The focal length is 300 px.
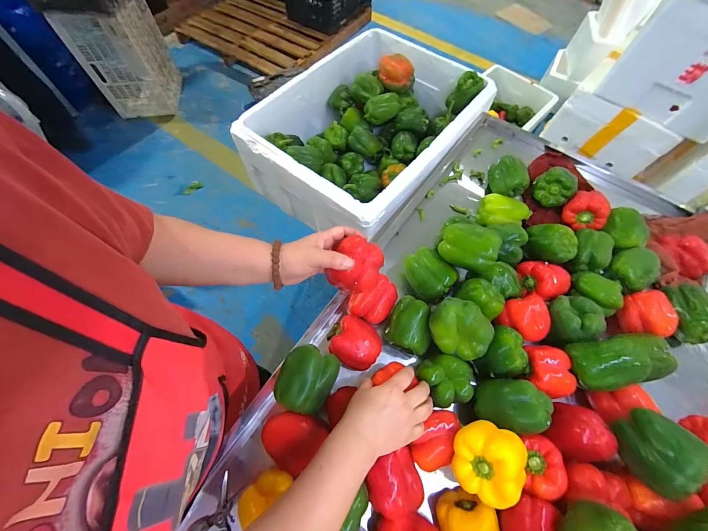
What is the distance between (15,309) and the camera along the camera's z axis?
0.163 metres

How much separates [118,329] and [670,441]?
2.041ft

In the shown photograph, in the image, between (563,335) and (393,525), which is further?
(563,335)

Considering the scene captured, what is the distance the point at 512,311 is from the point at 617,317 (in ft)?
0.691

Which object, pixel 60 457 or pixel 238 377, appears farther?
pixel 238 377

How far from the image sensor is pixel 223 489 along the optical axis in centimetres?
44.5

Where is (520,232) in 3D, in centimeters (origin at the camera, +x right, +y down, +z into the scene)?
(32.1, -6.4, 57.3)

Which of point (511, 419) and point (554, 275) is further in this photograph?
point (554, 275)

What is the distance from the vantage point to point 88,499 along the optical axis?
0.190 meters

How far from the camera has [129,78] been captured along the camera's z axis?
1767mm

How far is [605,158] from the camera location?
1.085 metres

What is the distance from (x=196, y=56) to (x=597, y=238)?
2647 millimetres

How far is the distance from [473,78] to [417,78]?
211mm

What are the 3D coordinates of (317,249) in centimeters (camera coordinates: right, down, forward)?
(-4.9, -2.2, 40.6)

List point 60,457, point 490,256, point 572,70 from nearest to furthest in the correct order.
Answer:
1. point 60,457
2. point 490,256
3. point 572,70

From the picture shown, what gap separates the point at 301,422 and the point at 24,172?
15.77 inches

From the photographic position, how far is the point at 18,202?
173 millimetres

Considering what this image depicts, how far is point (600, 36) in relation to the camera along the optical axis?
1.772 m

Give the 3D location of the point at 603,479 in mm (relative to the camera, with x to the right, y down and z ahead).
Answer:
(350, 301, 418)

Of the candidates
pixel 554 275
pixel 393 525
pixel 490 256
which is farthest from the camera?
pixel 554 275

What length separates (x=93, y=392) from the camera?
0.191 metres

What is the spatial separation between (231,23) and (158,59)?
0.728m

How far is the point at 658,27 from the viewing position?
81.2 cm
